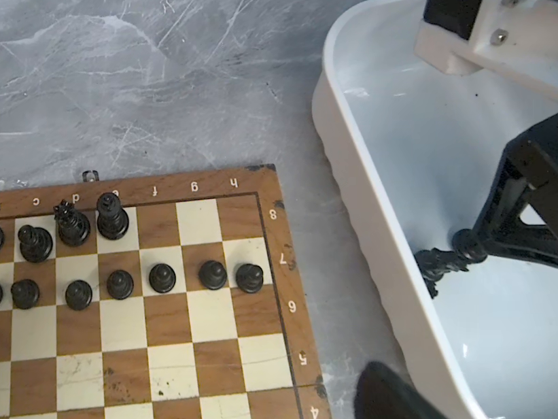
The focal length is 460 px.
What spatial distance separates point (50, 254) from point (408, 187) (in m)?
0.238

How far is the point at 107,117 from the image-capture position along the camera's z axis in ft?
1.004

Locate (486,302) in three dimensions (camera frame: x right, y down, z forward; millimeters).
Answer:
(115, 47, 336)

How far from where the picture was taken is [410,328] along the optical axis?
278mm

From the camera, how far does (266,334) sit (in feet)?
0.919

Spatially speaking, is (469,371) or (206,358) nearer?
(206,358)

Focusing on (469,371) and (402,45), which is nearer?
(469,371)

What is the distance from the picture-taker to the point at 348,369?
30.3cm

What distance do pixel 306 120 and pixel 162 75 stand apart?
0.357ft

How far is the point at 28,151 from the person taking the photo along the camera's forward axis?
28.5cm

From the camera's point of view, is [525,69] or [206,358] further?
[206,358]

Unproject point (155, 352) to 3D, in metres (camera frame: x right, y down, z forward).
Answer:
(-0.070, 0.074, 0.261)

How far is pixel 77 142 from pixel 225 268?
13.0 centimetres

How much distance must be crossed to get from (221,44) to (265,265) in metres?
0.162

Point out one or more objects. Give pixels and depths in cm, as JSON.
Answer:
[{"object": "board", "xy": [100, 401], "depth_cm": 24.7}]

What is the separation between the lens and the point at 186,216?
0.939 ft

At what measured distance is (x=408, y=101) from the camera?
0.367m

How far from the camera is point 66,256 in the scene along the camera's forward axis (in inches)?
10.23
